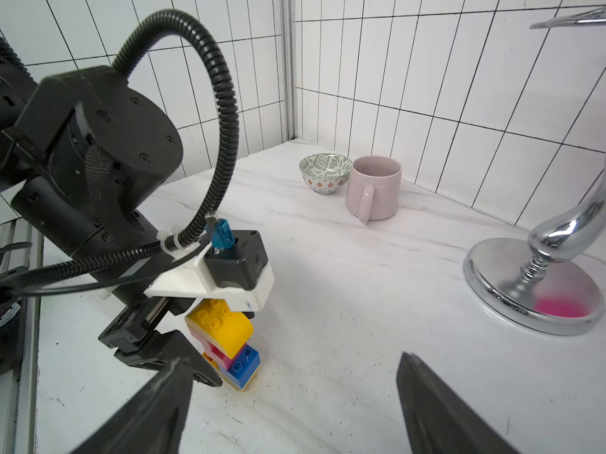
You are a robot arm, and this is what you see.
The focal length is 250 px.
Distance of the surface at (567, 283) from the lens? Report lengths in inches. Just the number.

13.9

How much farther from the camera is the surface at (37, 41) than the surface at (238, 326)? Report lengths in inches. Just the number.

8.2

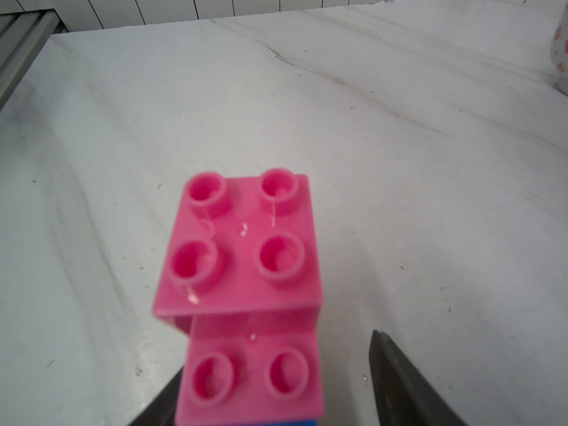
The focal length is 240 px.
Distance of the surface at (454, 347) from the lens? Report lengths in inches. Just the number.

4.2

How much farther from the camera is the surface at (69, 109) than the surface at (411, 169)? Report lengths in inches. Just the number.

1.8

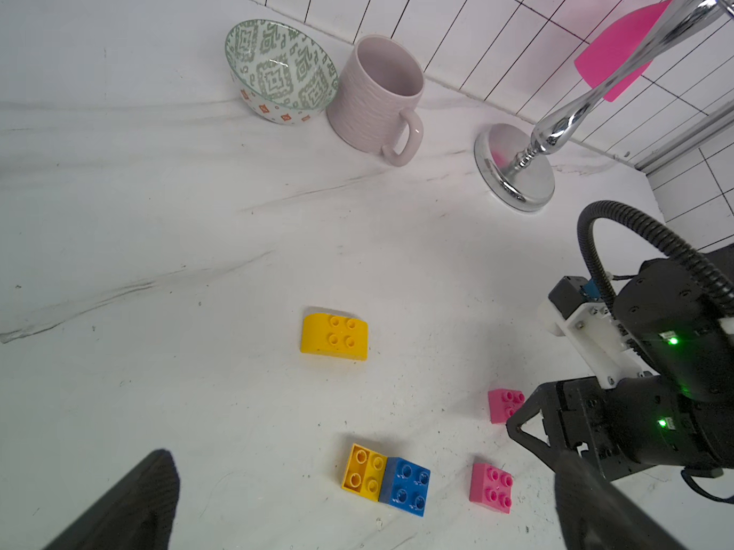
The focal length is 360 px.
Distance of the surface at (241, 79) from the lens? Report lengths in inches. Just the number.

13.6

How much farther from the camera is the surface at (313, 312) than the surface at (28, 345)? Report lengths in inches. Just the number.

3.8

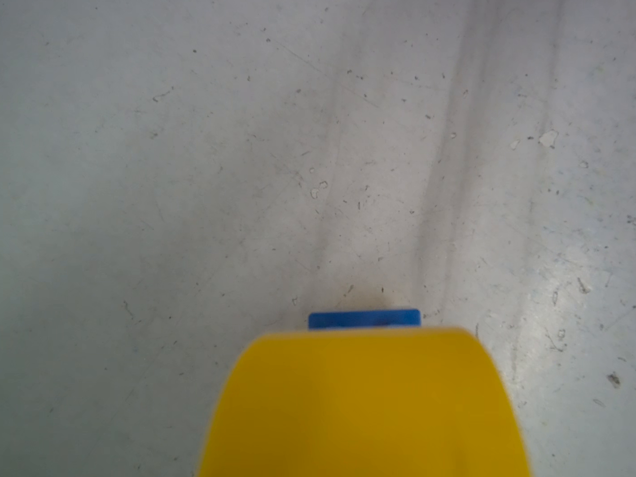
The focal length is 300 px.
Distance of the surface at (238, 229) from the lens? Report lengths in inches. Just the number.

5.1

